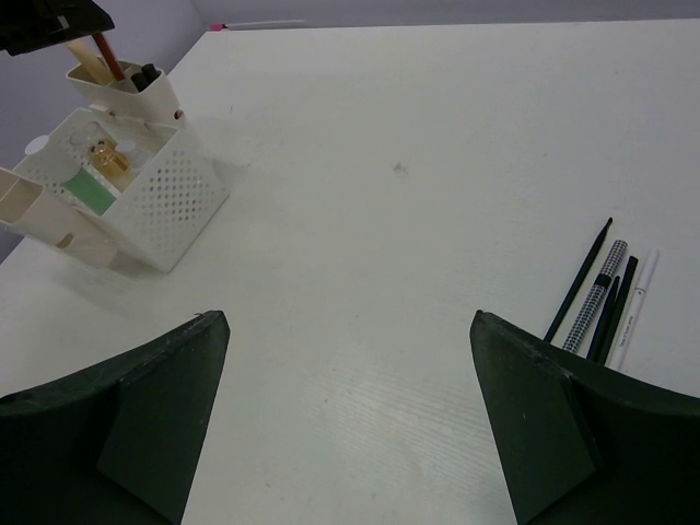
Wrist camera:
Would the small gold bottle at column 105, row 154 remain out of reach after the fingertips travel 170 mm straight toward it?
Yes
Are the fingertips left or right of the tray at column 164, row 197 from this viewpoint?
right
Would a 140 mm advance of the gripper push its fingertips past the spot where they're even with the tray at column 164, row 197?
No
